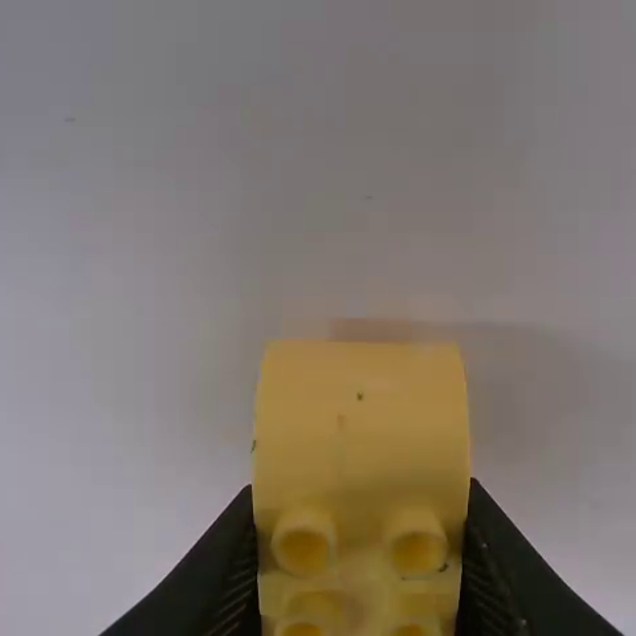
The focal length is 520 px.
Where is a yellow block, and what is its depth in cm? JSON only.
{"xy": [362, 447], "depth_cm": 7.4}
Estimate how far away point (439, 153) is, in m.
0.082
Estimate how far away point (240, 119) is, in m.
0.082
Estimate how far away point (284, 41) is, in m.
0.076
